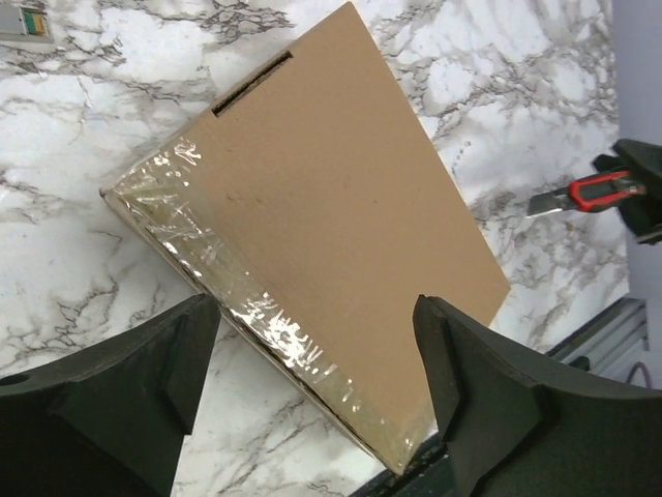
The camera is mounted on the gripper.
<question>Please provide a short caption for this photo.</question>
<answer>A taped cardboard box on a marbled surface</answer>
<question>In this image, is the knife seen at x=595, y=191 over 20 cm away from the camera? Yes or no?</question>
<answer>Yes</answer>
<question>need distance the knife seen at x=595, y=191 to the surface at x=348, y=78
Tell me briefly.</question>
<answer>approx 24.0 cm</answer>
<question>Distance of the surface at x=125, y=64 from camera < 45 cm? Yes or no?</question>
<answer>Yes</answer>
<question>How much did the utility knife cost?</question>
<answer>The price of the utility knife cannot be determined from the photo.</answer>
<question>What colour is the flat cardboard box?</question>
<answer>The flat cardboard box is brown.</answer>
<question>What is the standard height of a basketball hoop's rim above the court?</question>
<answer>The standard height of a basketball hoop's rim is 10 feet, or about 3.05 metres, above the court.</answer>
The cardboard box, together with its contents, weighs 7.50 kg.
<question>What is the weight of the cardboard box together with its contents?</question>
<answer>7.50 kg</answer>
